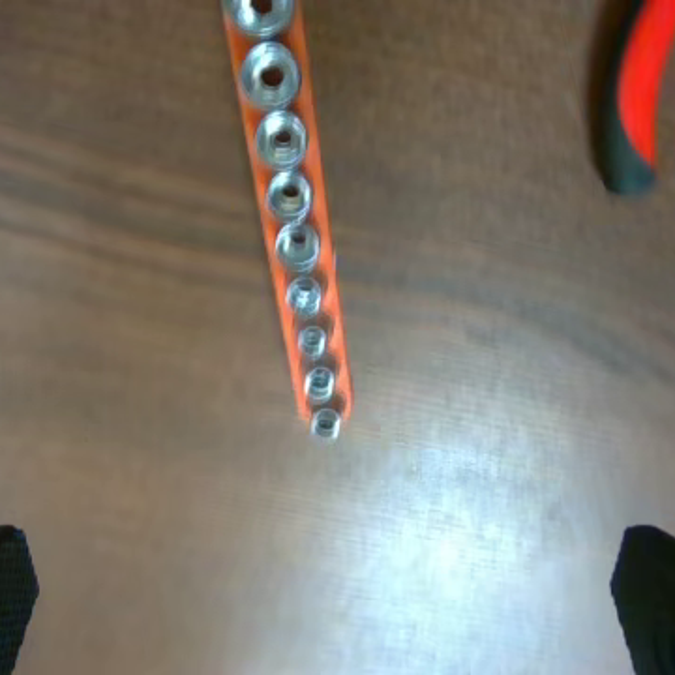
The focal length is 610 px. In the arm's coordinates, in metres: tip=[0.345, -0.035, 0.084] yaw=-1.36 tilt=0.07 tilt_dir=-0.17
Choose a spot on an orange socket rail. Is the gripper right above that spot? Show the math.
Orange socket rail: pixel (289, 235)
Going straight down, the gripper lands at: (309, 362)
Offset right in the picture ≈ -0.006 m
Offset up in the picture ≈ 0.036 m
Picture right, in the arm's axes = (cos(yaw), sin(yaw)) = (cos(-1.36), sin(-1.36)) = (0.209, -0.978)
Picture up, in the arm's axes = (-sin(yaw), cos(yaw)) = (0.978, 0.209)
Move = offset right · picture right + offset up · picture up = -0.006 · (0.209, -0.978) + 0.036 · (0.978, 0.209) = (0.034, 0.013) m
New position = tip + move = (0.345, -0.035) + (0.034, 0.013) = (0.379, -0.022) m
Length of the move = √(0.034² + 0.013²) = 0.036 m
Lined up (within 0.02 m)? 0.036 ≥ 0.02, so no
